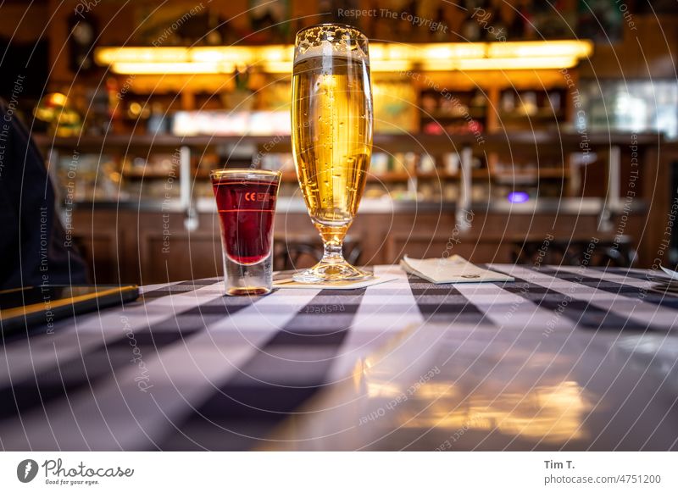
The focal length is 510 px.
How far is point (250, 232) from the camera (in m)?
0.421
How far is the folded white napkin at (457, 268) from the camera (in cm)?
55.2
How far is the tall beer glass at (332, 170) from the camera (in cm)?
51.7
